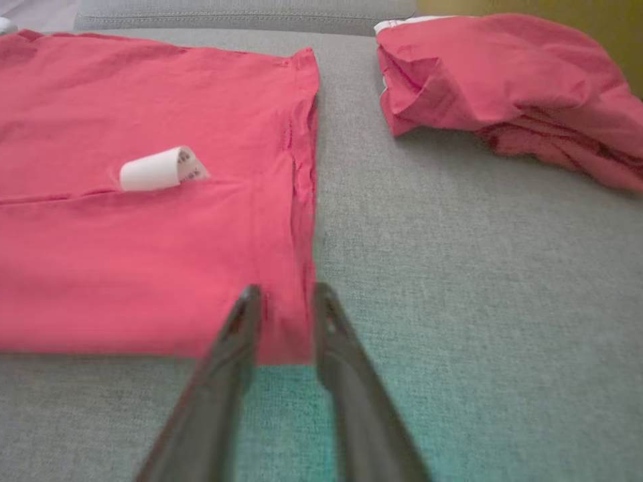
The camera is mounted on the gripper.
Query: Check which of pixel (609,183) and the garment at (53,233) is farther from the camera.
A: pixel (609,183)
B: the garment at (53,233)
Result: A
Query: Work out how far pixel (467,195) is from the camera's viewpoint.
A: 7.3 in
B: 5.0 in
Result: A
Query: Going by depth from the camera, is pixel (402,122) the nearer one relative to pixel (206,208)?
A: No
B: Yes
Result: A
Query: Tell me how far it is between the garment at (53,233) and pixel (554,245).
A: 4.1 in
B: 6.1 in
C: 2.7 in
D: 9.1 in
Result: D
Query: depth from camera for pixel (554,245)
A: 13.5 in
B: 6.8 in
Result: B
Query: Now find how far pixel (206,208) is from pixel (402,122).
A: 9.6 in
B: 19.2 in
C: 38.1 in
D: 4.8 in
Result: D
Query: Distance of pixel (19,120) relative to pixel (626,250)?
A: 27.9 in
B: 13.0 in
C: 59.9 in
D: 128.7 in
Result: B
